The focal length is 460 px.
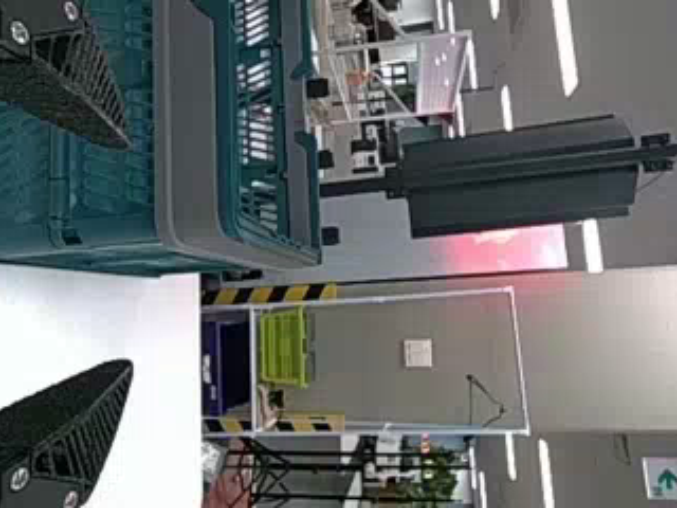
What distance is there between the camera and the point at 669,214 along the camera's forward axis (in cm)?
282.9

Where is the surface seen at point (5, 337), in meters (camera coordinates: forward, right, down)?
(0.359, -0.275, 0.069)

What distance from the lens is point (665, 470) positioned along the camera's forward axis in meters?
2.899

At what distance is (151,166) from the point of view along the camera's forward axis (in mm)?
311

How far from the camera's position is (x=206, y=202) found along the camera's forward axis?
0.944 feet

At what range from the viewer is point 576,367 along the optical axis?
211.7 centimetres

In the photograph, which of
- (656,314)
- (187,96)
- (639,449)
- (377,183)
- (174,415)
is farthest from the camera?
(639,449)

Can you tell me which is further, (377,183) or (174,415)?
(377,183)

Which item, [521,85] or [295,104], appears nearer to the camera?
[295,104]

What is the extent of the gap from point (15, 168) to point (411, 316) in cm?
206.8

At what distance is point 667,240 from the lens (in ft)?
9.265

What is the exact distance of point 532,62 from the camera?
189.18 inches

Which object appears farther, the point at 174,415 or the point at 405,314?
the point at 405,314

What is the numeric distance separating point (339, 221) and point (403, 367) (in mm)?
806

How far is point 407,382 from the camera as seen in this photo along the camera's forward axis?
223.6cm

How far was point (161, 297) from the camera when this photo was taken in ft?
1.931

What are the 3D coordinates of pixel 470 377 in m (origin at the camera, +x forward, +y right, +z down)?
(1.961, 0.548, 0.518)

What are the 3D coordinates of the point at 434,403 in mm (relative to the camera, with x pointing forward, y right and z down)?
(2204, 449, 705)

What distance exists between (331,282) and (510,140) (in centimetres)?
114.8

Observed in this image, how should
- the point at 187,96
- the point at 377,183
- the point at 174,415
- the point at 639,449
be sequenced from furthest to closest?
the point at 639,449
the point at 377,183
the point at 174,415
the point at 187,96

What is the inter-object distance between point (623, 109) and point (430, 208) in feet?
8.627

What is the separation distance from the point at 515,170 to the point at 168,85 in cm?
138.8

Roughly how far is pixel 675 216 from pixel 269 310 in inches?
95.17
